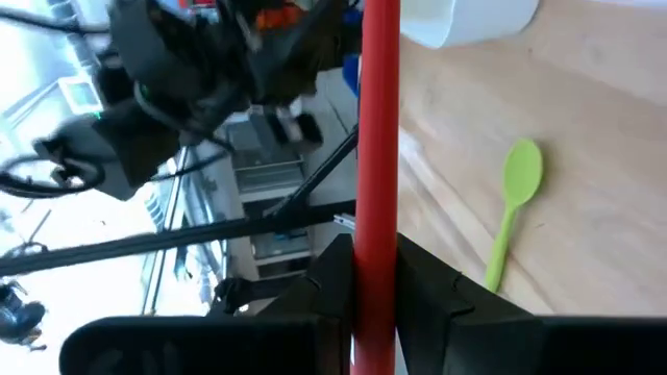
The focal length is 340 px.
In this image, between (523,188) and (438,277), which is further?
(523,188)

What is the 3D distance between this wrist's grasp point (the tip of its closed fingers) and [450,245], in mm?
408

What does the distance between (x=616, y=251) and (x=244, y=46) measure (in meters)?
0.308

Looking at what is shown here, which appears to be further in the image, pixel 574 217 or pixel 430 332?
pixel 574 217

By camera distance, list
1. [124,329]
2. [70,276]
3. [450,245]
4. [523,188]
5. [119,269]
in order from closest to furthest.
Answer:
[124,329], [523,188], [450,245], [70,276], [119,269]

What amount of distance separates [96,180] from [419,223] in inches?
18.46

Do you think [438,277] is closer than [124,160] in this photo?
Yes

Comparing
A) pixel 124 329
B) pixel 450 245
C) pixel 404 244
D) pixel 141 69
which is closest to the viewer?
pixel 124 329

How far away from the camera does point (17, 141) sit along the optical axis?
2910mm

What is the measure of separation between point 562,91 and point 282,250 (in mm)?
4907

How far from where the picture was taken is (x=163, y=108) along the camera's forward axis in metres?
0.251

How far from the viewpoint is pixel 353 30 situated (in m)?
0.554

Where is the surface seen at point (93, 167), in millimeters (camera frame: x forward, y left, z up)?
(247, 178, 18)

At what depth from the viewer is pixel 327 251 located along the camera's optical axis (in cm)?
8.9

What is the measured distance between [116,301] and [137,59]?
4046 mm

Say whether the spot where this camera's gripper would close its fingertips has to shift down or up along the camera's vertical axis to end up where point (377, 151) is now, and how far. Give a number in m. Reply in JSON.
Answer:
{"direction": "up", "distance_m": 0.029}

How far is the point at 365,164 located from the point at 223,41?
0.693 feet

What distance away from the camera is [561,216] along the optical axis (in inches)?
11.14

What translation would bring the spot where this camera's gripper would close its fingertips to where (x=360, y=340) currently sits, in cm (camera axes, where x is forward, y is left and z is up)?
(-2.7, 0.4, -1.7)

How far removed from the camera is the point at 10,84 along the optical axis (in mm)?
2977

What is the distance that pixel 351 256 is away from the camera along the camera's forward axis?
87 mm

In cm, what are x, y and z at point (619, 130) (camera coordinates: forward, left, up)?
(22.5, -19.1, 4.1)

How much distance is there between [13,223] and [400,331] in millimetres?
3858

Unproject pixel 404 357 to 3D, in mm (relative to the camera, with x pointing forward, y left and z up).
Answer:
(84, -18, -42)

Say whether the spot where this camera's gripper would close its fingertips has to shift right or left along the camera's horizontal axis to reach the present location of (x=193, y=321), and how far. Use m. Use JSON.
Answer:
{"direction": "left", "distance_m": 0.025}

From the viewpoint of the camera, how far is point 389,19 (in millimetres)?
90

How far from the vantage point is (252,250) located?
4.914 metres
